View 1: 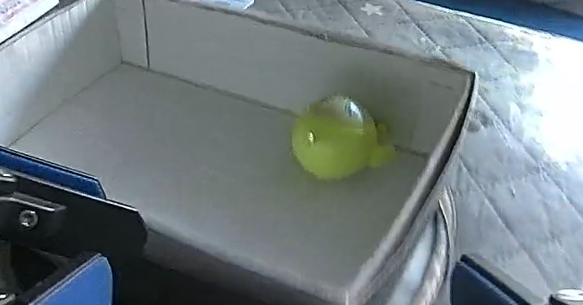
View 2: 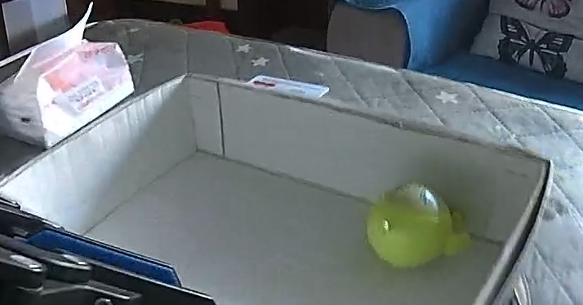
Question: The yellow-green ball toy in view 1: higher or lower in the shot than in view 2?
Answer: higher

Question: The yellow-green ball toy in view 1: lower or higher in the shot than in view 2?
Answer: higher

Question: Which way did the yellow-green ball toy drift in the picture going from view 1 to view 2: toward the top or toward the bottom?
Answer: toward the bottom

